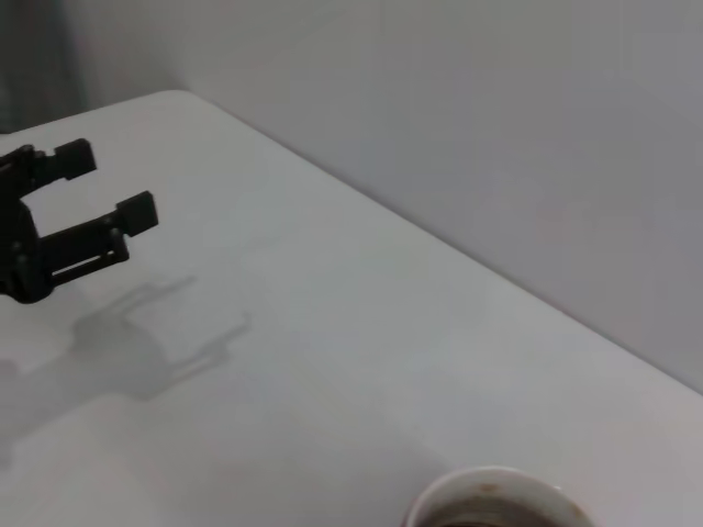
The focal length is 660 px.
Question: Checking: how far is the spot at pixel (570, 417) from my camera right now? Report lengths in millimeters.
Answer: 396 mm

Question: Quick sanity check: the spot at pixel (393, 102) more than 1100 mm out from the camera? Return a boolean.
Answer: false

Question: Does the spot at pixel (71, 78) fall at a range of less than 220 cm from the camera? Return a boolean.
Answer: true

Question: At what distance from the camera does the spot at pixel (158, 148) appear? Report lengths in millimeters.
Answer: 607 mm

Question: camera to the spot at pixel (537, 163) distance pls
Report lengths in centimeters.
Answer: 41.9 cm

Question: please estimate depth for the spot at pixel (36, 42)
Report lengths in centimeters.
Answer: 84.9 cm

